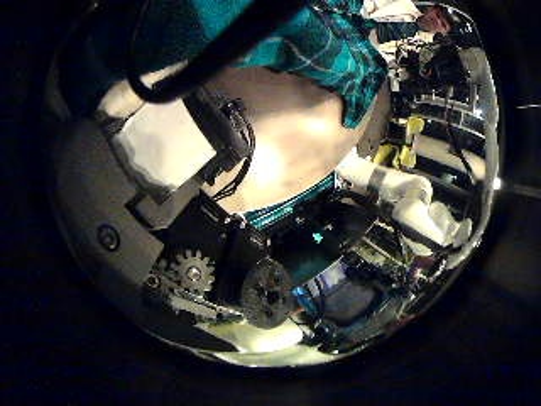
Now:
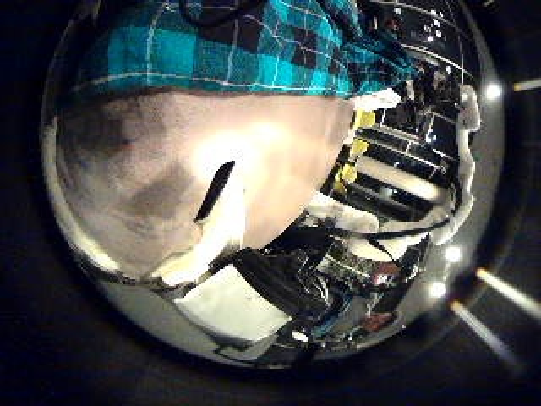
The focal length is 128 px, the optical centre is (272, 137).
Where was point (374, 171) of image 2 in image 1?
[432, 152]
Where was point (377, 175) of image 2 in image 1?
[436, 156]
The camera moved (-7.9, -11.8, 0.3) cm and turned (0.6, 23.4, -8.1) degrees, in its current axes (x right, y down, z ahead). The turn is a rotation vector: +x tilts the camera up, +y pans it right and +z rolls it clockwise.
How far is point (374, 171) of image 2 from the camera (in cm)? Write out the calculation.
Same point in image 1: (432, 152)
Lens distortion: too large to triangulate
Depth ≈ 296.9 cm
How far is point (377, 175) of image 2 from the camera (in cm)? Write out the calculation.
Same point in image 1: (436, 156)
Lens distortion: too large to triangulate
Depth ≈ 290.6 cm
